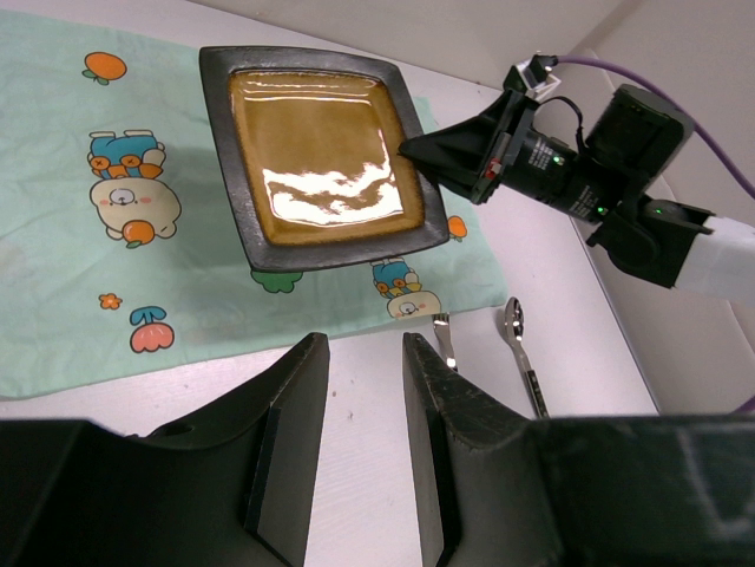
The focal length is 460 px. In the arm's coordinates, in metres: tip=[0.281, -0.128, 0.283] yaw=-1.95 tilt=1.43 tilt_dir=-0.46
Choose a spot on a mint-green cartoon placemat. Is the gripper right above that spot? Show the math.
Mint-green cartoon placemat: at (126, 280)
Where the gripper would land: (188, 462)
Gap right in the image ≈ -0.077 m
Gap up in the image ≈ 0.135 m
Image right, in the arm's axes = (cos(yaw), sin(yaw)) = (cos(-1.95), sin(-1.95)) = (-0.370, -0.929)
Image up, in the arm's axes = (-sin(yaw), cos(yaw)) = (0.929, -0.370)
Move = gap right · image right + gap up · image up = -0.077 · (-0.370, -0.929) + 0.135 · (0.929, -0.370) = (0.154, 0.022) m
Target = tip + move = (0.281, -0.128) + (0.154, 0.022) = (0.435, -0.106) m
Length of the move = √(0.154² + 0.022²) = 0.156 m
Lined up (within 0.02 m)? 0.156 ≥ 0.02, so no
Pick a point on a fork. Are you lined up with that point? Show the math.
Fork: at (441, 319)
Where the gripper would land: (188, 462)
Gap right in the image ≈ 0.257 m
Gap up in the image ≈ 0.185 m
Image right, in the arm's axes = (cos(yaw), sin(yaw)) = (cos(-1.95), sin(-1.95)) = (-0.370, -0.929)
Image up, in the arm's axes = (-sin(yaw), cos(yaw)) = (0.929, -0.370)
Move = gap right · image right + gap up · image up = 0.257 · (-0.370, -0.929) + 0.185 · (0.929, -0.370) = (0.077, -0.307) m
Target = tip + move = (0.281, -0.128) + (0.077, -0.307) = (0.358, -0.435) m
Length of the move = √(0.077² + (-0.307)²) = 0.317 m
Lined up (within 0.02 m)? 0.317 ≥ 0.02, so no
